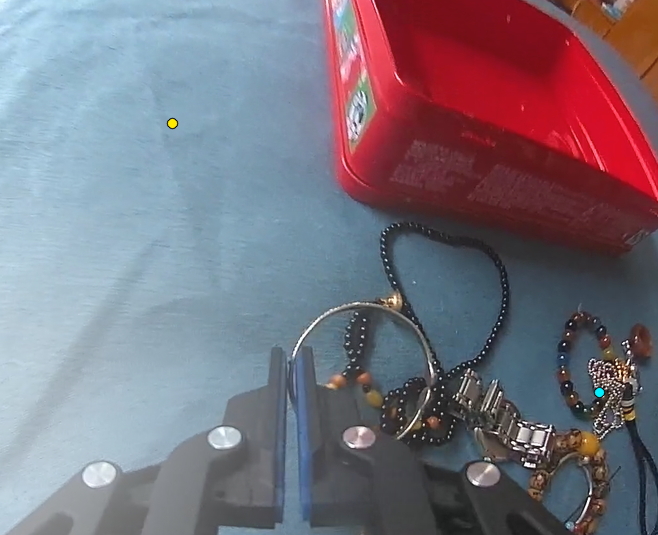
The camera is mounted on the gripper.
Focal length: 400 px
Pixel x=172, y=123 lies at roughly 7.0 in from the camera.
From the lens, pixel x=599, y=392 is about 7.7 in away.
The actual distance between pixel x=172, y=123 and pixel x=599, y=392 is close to 11.2 in.
